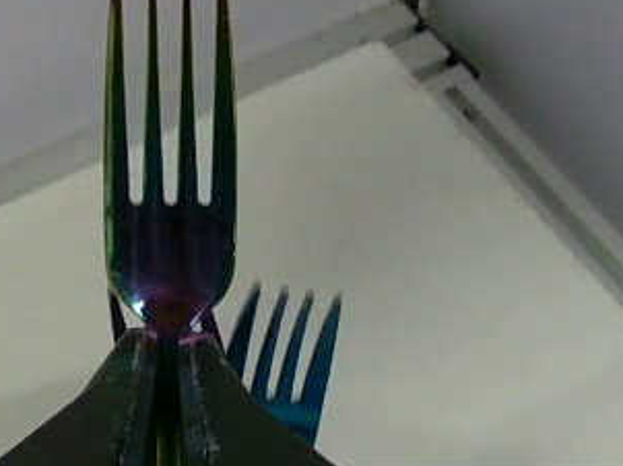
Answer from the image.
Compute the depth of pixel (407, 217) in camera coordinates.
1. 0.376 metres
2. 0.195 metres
1
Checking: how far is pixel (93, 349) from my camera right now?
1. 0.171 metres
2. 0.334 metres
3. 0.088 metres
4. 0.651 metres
2
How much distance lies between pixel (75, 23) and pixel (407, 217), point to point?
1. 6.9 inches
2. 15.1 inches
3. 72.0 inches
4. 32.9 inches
1
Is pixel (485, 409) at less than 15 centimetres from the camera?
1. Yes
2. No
2
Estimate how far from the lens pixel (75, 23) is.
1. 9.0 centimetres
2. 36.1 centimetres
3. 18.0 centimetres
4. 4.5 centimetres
2
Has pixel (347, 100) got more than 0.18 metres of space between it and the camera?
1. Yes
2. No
1
